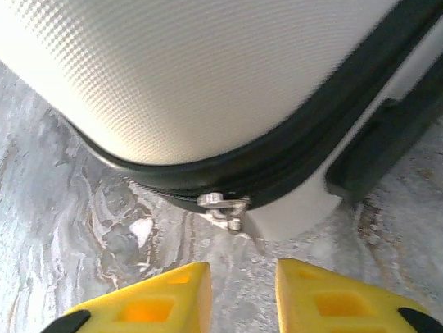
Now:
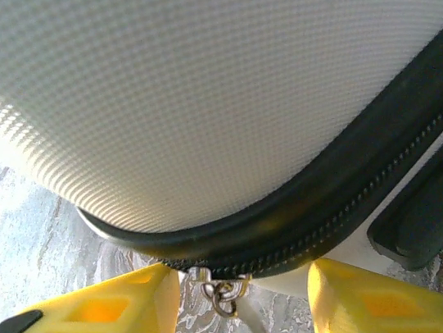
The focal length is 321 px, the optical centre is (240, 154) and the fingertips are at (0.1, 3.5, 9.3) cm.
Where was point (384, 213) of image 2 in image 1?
[338, 159]
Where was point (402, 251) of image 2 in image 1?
[348, 185]
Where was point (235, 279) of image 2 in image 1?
[239, 200]
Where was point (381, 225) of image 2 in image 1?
[335, 168]
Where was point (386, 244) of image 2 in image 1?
[337, 182]
